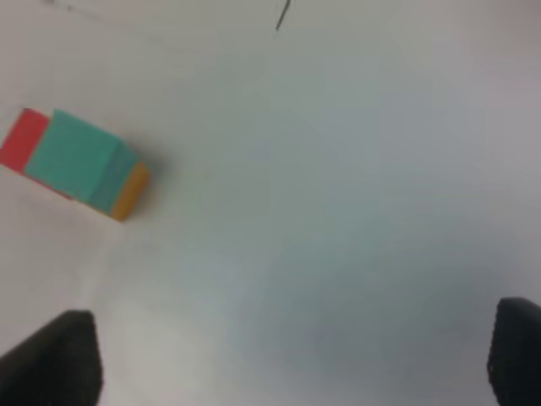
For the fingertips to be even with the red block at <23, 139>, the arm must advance 22.7 centimetres.
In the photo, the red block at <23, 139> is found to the left of the gripper.
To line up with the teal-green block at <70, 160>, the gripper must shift left.
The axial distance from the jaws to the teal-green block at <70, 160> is 18.5 centimetres.
